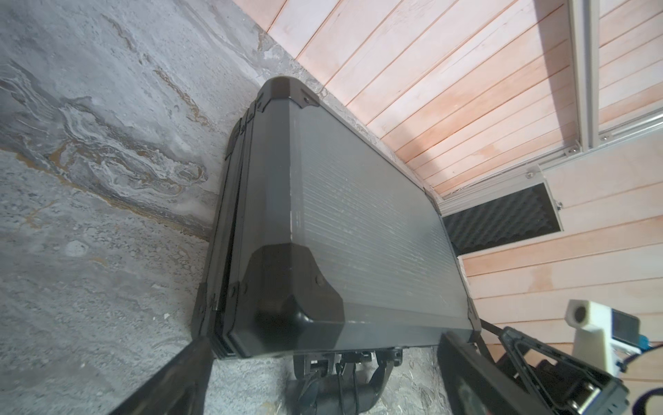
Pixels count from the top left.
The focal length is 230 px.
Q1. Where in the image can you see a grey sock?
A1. grey sock not visible

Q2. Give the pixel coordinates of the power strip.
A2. not in the image

Q3. Camera-to-point (169, 26) range? (Unit: centimetres) Round it. Spell it out.
A3. twenty-six centimetres

Q4. Based on this photo, what's the distance between point (595, 383) and point (150, 360)? (Unit: centimetres) Round it. Spell it out.
A4. thirty-seven centimetres

